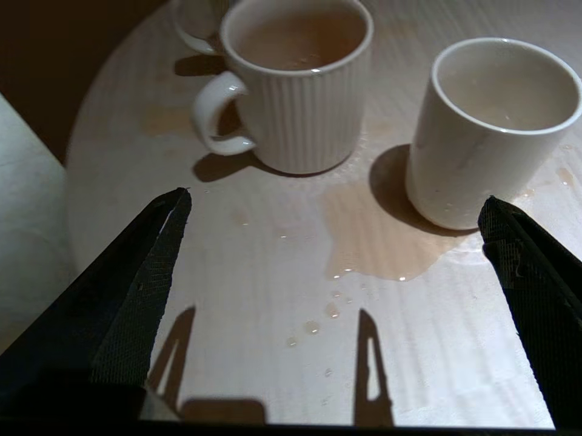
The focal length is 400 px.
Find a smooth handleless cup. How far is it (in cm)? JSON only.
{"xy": [492, 128], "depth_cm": 19.5}
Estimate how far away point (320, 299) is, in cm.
25.3
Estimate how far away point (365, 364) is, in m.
0.230
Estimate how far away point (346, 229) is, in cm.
27.9
